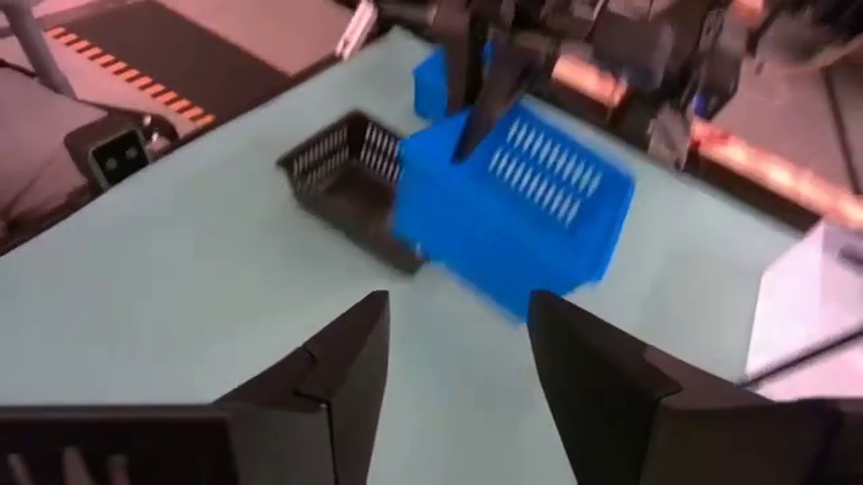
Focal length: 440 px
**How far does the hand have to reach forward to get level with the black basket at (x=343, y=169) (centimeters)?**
34.6

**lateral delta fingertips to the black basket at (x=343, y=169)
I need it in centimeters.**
left: 9.7

